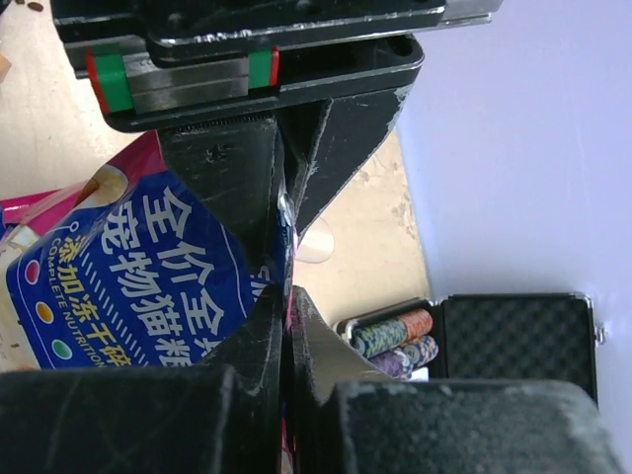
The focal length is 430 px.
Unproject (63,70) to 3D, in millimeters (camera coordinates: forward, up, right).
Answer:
(348, 140, -213)

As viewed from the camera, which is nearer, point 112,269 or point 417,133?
point 112,269

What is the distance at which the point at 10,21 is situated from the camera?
1.059 ft

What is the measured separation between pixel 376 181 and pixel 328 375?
0.599 meters

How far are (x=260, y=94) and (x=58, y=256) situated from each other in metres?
0.159

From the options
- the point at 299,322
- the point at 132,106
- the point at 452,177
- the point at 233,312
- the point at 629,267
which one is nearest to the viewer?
the point at 132,106

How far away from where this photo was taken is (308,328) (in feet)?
0.340

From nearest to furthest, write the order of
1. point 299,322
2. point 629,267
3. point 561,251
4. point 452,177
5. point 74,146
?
1. point 299,322
2. point 74,146
3. point 629,267
4. point 561,251
5. point 452,177

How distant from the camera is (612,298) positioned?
2.016 ft

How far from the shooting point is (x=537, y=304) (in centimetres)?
64.4

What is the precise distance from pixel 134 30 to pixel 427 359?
66.2cm

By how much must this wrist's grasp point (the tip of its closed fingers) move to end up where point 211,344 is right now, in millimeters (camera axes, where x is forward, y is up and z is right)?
(22, -15, -31)

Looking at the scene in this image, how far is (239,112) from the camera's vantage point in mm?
76

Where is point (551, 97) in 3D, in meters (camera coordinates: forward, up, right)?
(0.587, 0.186, 0.313)

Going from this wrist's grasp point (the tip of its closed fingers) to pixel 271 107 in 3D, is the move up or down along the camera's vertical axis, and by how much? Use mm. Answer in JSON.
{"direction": "up", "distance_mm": 52}

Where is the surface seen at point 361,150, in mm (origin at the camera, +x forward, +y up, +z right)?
(101, 20, 10)

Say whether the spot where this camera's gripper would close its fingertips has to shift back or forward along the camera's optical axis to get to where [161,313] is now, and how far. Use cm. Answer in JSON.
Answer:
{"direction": "forward", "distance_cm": 2.4}

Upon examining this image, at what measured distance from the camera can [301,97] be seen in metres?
0.078

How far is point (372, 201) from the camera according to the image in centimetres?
64.6

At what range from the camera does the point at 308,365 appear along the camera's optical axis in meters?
0.081

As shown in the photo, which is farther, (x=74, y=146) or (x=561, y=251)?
(x=561, y=251)

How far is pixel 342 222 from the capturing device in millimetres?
595

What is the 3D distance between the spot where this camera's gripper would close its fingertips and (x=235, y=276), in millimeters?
25

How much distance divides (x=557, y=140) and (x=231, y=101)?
63.4cm

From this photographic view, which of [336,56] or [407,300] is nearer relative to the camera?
[336,56]

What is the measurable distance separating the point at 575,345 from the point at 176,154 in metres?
0.695
